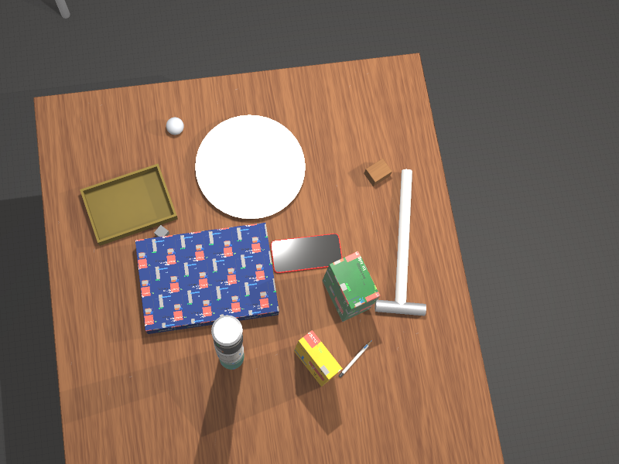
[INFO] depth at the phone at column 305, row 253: 1.92 metres
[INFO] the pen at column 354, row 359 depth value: 1.87 metres
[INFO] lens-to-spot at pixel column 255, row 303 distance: 1.84 metres
